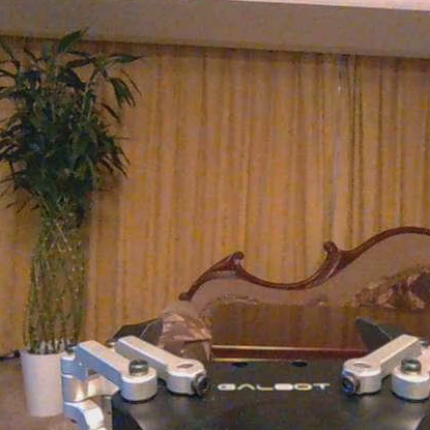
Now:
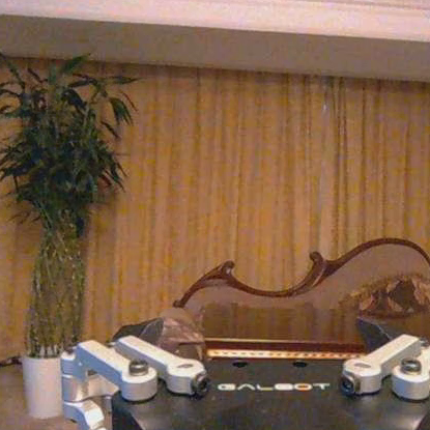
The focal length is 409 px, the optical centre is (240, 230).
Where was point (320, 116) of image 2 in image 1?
[334, 97]
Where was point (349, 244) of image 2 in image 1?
[365, 233]
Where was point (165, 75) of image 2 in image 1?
[169, 54]
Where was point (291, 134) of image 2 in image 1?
[303, 116]
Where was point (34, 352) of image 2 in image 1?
[34, 348]
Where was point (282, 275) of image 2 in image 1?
[294, 266]
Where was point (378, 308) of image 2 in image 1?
[398, 302]
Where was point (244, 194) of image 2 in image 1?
[253, 180]
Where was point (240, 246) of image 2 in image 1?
[250, 235]
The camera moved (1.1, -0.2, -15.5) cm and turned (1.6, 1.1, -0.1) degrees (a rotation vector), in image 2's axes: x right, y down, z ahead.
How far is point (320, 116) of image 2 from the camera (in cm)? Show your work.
In image 1: (334, 97)
Lens distortion: small
With the camera's turn undone = (334, 97) rotated by (-1.6, -1.1, 0.1) degrees = (325, 110)
Disparity in y = 110 - 116 = -6 px, too small to triangulate
Estimated depth ≈ 318.8 cm
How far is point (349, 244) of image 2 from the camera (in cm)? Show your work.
In image 1: (365, 233)
Lens distortion: small
With the camera's turn undone = (365, 233) rotated by (-1.6, -1.1, 0.1) degrees = (357, 245)
Disparity in x = 357 - 349 = 8 px, too small to triangulate
Estimated depth ≈ 317.6 cm
